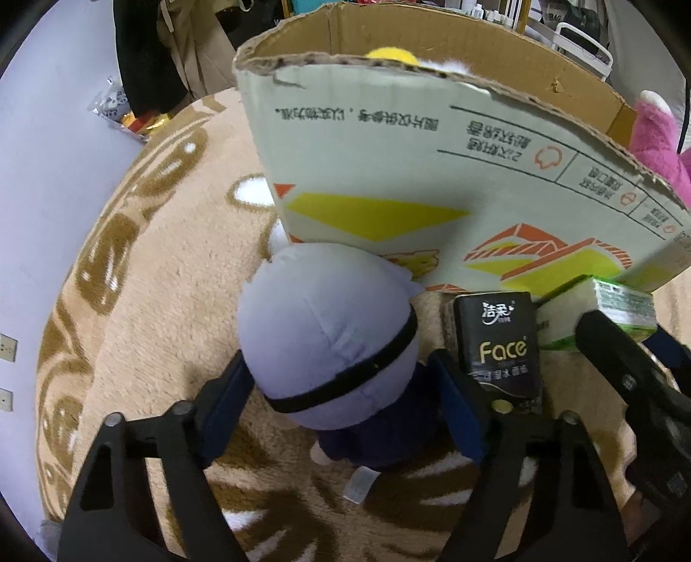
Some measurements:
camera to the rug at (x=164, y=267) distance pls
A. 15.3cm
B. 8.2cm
A. 15.3cm
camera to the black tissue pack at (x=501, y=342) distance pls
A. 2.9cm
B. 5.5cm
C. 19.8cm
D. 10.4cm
D. 10.4cm
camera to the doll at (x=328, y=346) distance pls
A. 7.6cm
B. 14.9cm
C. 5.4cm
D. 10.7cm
A. 7.6cm
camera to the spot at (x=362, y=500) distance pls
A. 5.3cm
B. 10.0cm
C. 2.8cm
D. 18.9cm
B. 10.0cm
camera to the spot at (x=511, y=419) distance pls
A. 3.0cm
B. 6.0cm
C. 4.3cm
B. 6.0cm
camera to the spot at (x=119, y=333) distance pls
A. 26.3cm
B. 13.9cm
B. 13.9cm
